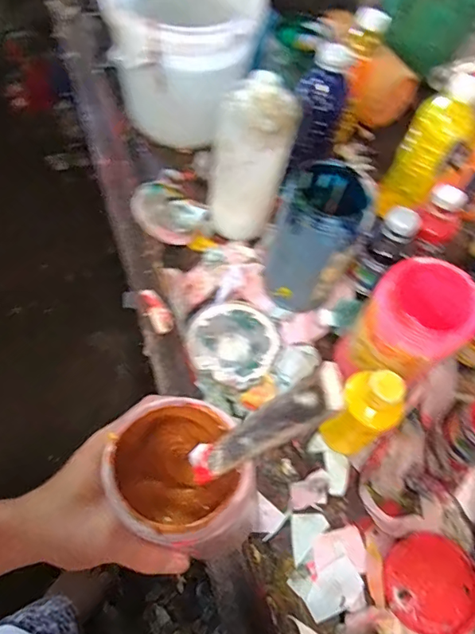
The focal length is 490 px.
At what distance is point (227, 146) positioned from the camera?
22.81 inches

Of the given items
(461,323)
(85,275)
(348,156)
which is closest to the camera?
(461,323)

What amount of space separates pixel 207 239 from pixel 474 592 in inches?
19.97

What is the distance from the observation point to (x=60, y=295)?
1.788m

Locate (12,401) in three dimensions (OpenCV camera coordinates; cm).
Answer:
(-83.8, 31.7, 181.7)

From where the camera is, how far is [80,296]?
1812 mm

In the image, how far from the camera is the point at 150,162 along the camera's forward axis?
775 mm

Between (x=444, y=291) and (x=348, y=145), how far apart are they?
408 mm

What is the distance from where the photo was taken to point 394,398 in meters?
0.448

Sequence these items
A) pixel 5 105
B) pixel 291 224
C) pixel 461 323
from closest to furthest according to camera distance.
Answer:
pixel 461 323, pixel 291 224, pixel 5 105

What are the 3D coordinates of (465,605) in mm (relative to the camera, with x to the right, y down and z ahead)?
(226, 287, 476)

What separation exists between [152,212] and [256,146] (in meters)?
0.174

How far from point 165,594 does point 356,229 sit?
118.8 cm

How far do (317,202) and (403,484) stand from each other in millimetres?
332

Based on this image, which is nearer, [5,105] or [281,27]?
[281,27]

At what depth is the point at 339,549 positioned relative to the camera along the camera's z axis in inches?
19.39

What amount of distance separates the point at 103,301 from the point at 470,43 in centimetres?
137.2

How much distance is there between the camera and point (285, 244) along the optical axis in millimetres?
546

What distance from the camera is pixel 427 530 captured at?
505mm

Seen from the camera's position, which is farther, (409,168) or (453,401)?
(409,168)

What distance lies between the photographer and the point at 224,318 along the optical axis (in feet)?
2.003

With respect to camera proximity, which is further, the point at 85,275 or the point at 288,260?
the point at 85,275

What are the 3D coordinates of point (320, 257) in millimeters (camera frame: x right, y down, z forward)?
(88, -62, 531)
